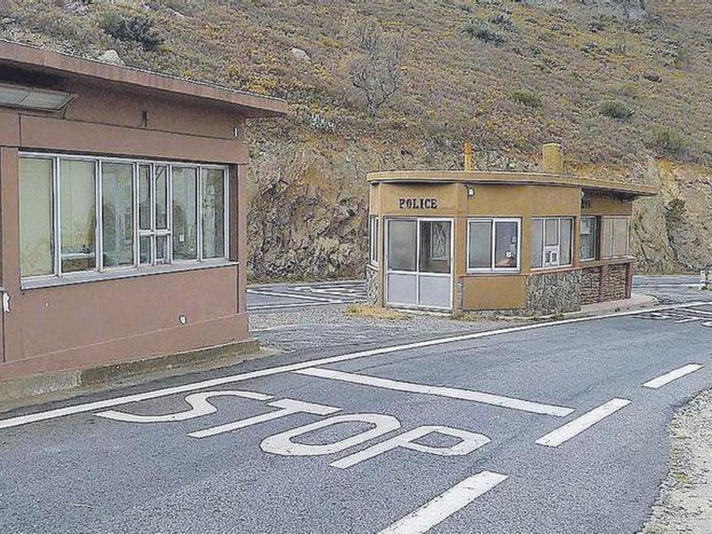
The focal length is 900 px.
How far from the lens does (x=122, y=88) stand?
9.85 m

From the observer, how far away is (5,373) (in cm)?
871

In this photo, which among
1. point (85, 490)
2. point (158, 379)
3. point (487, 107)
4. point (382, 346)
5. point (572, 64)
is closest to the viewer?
point (85, 490)

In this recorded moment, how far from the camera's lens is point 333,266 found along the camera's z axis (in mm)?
36714

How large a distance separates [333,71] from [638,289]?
20.0 meters

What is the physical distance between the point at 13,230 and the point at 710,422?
7.20m

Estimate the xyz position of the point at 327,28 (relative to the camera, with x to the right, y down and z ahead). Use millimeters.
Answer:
(-1708, -14527, 54678)

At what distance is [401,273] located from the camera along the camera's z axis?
2179cm

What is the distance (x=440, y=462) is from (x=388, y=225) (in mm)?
14912

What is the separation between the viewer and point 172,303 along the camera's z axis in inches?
446

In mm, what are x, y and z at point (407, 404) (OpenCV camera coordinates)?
(534, 1418, 9269)

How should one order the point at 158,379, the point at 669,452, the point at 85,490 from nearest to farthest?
1. the point at 85,490
2. the point at 669,452
3. the point at 158,379

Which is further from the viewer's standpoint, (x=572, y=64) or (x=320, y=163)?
(x=572, y=64)

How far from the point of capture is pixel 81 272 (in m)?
9.94

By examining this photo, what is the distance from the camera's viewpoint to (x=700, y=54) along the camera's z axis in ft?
244

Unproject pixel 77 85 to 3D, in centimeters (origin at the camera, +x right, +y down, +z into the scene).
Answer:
(-292, -189, 939)

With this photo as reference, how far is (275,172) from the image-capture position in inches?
1423

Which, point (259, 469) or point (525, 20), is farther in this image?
point (525, 20)

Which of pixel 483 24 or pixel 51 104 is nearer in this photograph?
pixel 51 104

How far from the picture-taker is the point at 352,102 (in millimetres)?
42469

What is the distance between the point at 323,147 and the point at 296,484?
3237 cm

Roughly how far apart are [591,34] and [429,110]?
117 ft

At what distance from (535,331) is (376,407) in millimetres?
9533
